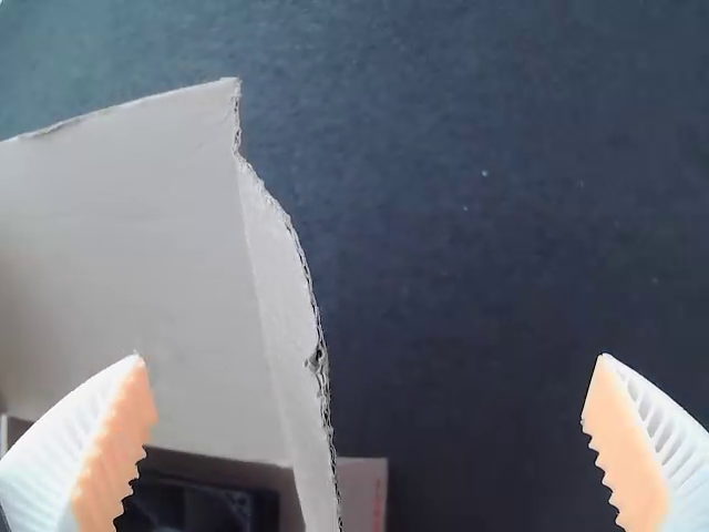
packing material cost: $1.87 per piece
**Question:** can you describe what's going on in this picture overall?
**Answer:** a gripper with two white fingers and ridged orange pads is open over a dark surface. on the left there's a piece of cardboard with a rough, torn-looking edge, and a black object is partly visible at the bottom near the left finger.

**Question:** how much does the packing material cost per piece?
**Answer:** $1.87 per piece

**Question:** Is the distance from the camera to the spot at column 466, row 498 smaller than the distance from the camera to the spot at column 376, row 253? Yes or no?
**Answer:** Yes.

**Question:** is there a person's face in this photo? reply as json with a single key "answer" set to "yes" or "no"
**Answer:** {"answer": "no"}

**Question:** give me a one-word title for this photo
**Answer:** cardboard

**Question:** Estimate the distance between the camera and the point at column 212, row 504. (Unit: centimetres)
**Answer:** Roughly 26.5 cm.

